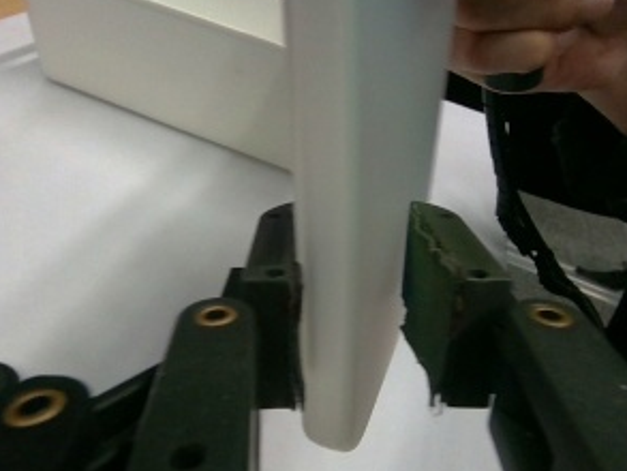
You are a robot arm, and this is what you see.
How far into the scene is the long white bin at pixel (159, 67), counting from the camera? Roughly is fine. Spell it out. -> Thirty-three centimetres
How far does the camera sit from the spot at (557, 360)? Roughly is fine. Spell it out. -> Six centimetres
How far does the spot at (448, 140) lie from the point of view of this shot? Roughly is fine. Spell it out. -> Forty-four centimetres
